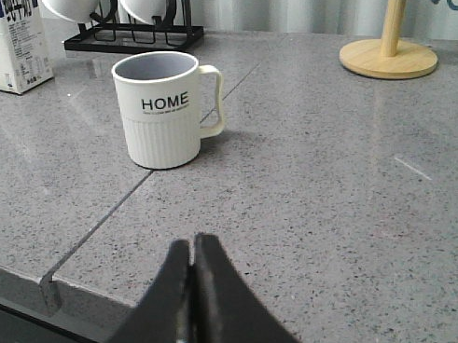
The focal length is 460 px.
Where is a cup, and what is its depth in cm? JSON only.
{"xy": [158, 83], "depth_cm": 40.3}
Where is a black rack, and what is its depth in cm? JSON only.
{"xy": [132, 37], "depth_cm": 78.3}
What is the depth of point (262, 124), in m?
0.524
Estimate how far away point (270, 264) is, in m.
0.334
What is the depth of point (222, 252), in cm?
10.2
